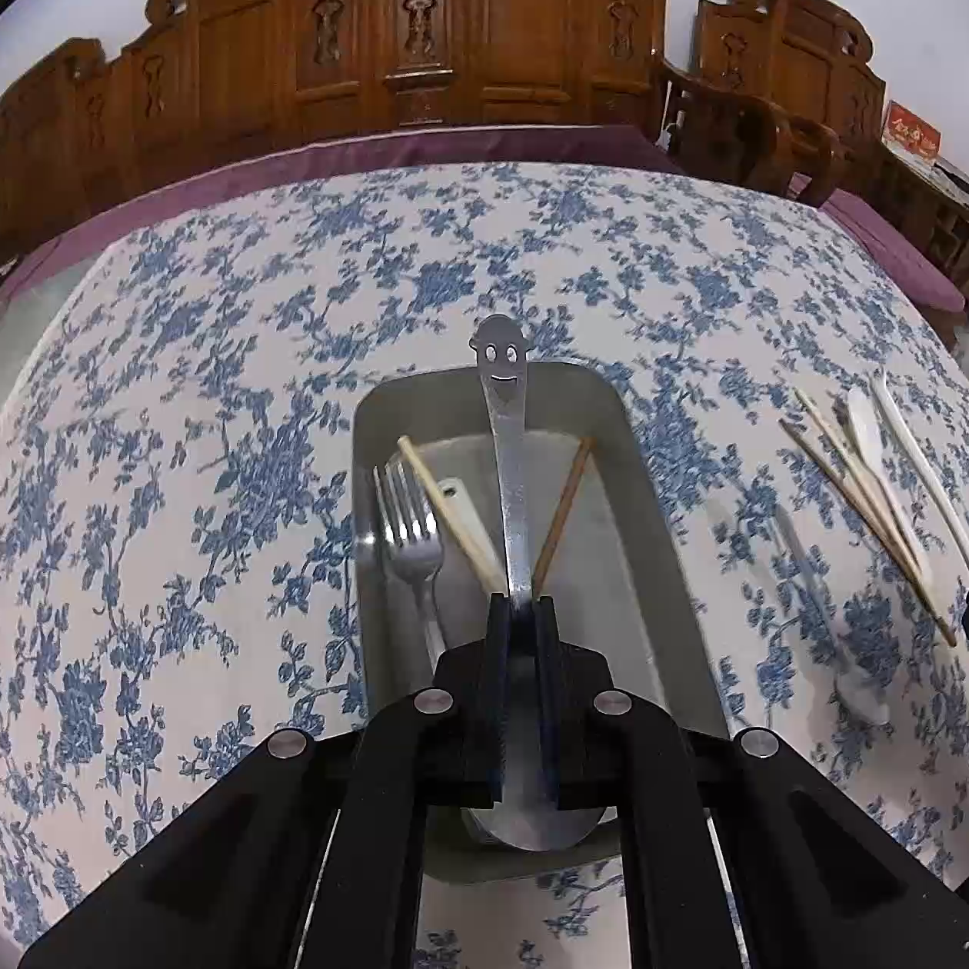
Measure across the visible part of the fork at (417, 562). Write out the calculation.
Actual span ≈ 2.5 cm
Edges: (391, 568), (443, 558)
Apparent span = √((443 − 391)² + (568 − 558)²) = 53 px
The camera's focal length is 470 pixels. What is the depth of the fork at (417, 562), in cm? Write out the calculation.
Distance = focal length × actual span / apparent span = 470 × 2.5 / 53 = 22.2 cm
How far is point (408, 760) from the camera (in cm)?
6.4
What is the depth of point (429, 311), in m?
0.317
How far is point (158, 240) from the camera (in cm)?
37.8
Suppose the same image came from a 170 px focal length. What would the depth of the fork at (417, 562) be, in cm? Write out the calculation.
Distance = focal length × actual span / apparent span = 170 × 2.5 / 53 = 8.0 cm
